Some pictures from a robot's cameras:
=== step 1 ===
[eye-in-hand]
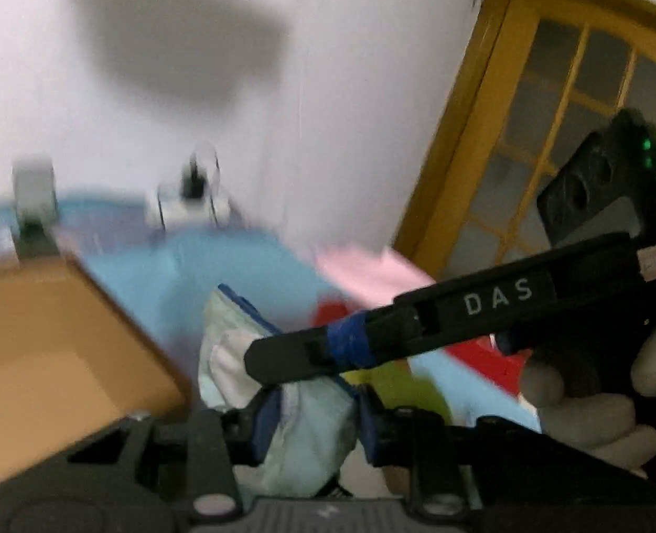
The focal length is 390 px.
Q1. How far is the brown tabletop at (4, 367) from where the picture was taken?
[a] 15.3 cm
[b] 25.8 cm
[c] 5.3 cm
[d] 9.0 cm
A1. b

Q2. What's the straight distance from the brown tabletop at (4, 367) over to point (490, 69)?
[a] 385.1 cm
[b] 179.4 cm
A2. b

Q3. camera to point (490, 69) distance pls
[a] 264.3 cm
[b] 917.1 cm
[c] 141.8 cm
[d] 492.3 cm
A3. c

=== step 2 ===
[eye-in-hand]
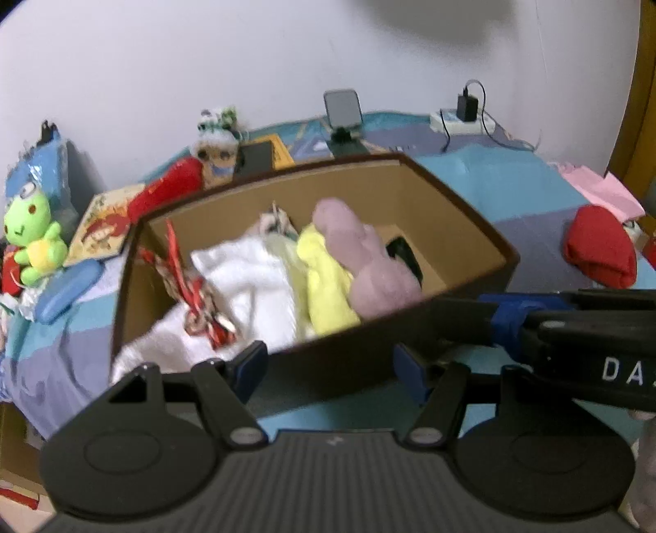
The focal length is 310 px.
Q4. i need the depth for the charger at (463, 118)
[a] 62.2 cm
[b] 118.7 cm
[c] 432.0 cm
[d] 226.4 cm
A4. a

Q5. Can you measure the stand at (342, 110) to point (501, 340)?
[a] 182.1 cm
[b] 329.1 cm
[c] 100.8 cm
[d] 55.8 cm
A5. d

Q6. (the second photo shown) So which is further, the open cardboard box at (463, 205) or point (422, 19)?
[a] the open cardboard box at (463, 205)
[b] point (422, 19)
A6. b

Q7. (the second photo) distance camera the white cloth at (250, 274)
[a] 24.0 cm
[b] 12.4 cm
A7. a

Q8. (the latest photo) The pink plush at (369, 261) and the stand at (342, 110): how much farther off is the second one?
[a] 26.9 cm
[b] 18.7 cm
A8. a

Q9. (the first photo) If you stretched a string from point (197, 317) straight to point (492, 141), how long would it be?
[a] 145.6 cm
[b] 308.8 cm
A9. a

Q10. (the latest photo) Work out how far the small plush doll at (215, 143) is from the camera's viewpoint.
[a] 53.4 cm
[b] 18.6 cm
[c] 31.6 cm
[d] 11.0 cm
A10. a

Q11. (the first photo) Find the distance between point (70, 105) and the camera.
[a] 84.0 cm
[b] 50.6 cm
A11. b

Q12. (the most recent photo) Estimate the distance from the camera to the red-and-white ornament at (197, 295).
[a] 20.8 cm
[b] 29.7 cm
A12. a

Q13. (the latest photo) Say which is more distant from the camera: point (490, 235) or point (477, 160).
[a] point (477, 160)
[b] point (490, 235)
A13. a

